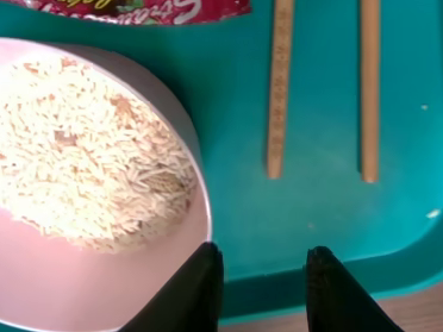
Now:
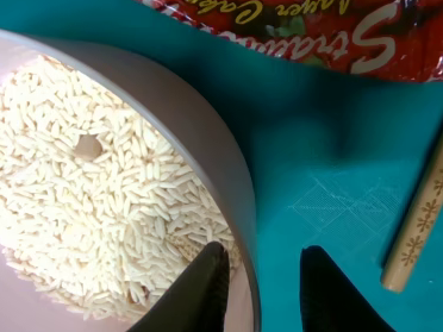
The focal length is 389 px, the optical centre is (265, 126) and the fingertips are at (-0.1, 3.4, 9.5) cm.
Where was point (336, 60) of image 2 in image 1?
[164, 18]
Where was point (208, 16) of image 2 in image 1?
[75, 7]
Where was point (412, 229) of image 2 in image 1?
[272, 130]
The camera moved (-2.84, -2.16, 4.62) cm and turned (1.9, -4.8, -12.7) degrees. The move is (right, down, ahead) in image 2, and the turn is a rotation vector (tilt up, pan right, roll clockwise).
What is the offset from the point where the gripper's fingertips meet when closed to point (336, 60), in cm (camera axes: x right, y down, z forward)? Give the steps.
Match in image 1: (164, 18)
Lens distortion: small
Without the rotation = (164, 18) rotated by (-1.9, 4.8, 12.7) degrees = (223, 18)
Shift in x = 223 - 336 = -113 px
Pixels from centre = 223 - 265 = -42 px
Depth = (focal length * move right - pixels from centre * move ahead) / shift = (389 * (-2.84) - (-42) * 4.62) / (-113) = (-1104.76 - (-194.04)) / (-113) = -910.72 / (-113) = 8.1 cm
Right of the camera = (x - centre x) * depth / focal length = (336 - 265) * 8.1 / 389 = 1.5 cm
Down from the camera = (y - centre y) * depth / focal length = (60 - 126) * 8.1 / 389 = -1.4 cm
From the fingertips = (right, down, depth) - fingertips = (1.5, -1.4, 8.1) - (-0.1, 3.4, 9.5) = (1.6, -4.8, -1.4) cm
Would the fingertips close on that exact spot? no
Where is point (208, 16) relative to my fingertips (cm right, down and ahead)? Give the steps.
Match in image 1: (75, 7)
Lens distortion: small
Without the rotation = (75, 7) rotated by (-1.9, 4.8, 12.7) degrees = (143, -9)
Shift in x = 143 - 208 = -65 px
Pixels from centre = 143 - 265 = -122 px
Depth = (focal length * move right - pixels from centre * move ahead) / shift = (389 * (-2.84) - (-122) * 4.62) / (-65) = (-1104.76 - (-563.64)) / (-65) = -541.12 / (-65) = 8.3 cm
Right of the camera = (x - centre x) * depth / focal length = (208 - 265) * 8.3 / 389 = -1.2 cm
Down from the camera = (y - centre y) * depth / focal length = (16 - 126) * 8.3 / 389 = -2.3 cm
From the fingertips = (right, down, depth) - fingertips = (-1.2, -2.3, 8.3) - (-0.1, 3.4, 9.5) = (-1.1, -5.7, -1.2) cm
Would the fingertips close on that exact spot? no
